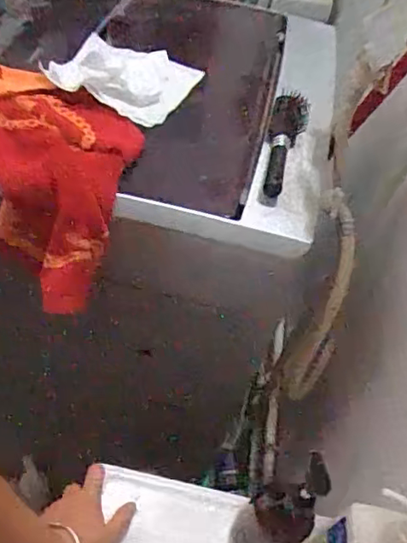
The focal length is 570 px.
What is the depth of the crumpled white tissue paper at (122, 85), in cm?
80.2
